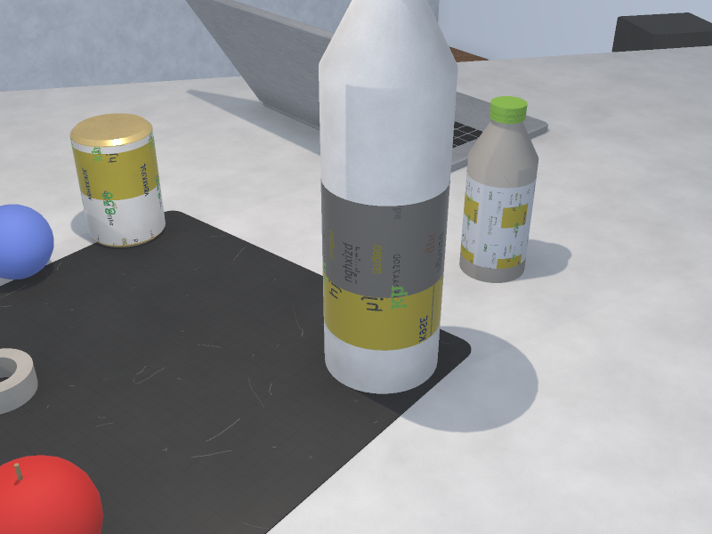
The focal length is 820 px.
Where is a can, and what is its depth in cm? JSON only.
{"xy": [118, 179], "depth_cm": 74.1}
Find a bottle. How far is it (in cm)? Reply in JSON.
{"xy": [499, 196], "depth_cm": 68.7}
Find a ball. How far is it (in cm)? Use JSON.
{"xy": [23, 241], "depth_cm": 69.6}
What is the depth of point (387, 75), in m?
0.478
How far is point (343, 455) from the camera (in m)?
0.547
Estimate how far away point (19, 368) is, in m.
0.594
